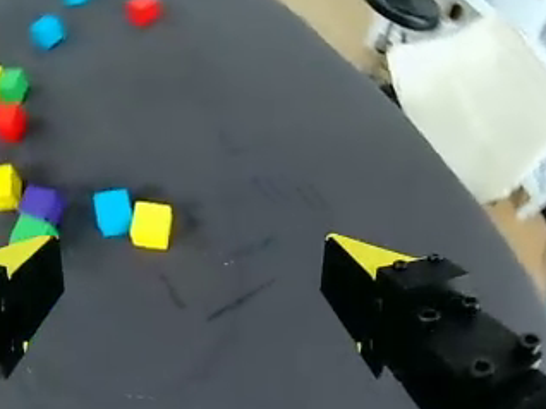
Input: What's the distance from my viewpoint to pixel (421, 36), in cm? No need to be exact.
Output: 121
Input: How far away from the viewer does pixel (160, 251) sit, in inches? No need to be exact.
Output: 12
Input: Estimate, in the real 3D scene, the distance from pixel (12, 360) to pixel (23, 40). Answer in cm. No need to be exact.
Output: 48
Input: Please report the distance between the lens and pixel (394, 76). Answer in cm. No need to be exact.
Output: 101
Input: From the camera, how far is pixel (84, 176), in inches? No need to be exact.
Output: 13
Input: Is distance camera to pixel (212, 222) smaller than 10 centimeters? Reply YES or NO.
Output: NO
